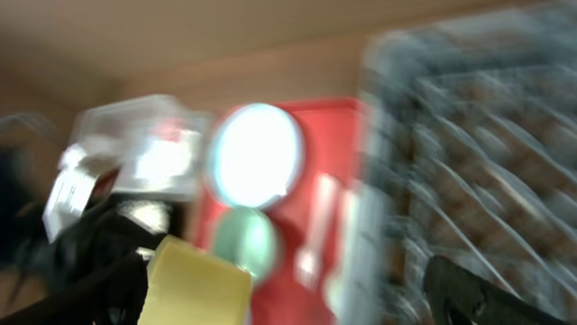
Camera-to-white plastic fork at pixel x=309, y=252 range? (Unit: centimetres) about 40.7 cm
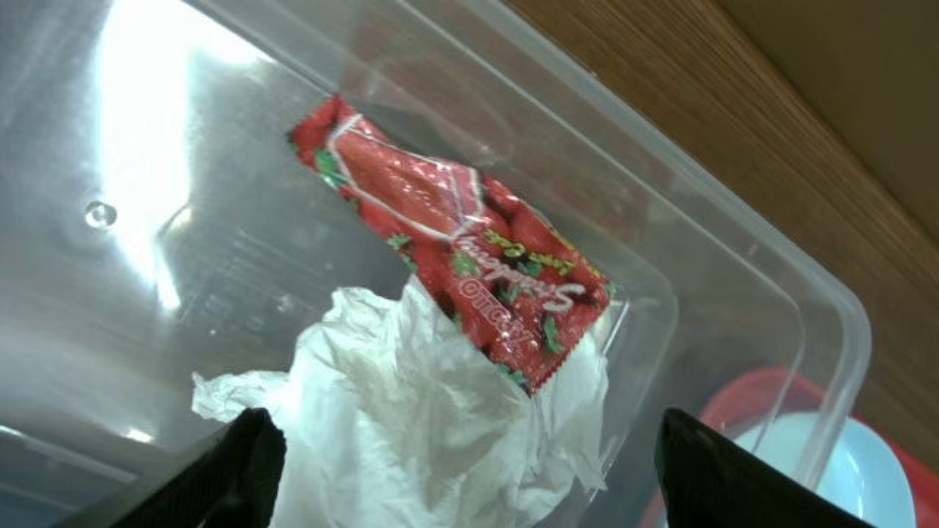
Camera-to-red wrapper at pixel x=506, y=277 range? (Unit: centimetres) about 18.6 cm
